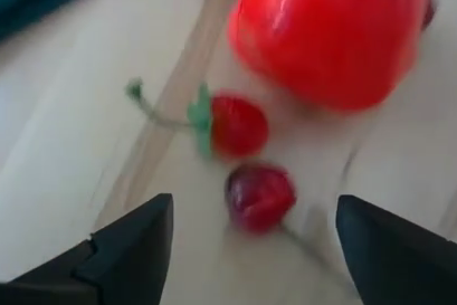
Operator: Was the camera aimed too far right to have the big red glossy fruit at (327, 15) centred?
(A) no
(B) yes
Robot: A
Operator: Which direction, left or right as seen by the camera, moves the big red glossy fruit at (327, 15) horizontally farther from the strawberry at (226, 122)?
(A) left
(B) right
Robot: B
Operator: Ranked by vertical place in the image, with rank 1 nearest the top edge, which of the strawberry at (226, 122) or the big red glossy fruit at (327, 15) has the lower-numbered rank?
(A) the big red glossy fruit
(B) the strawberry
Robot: A
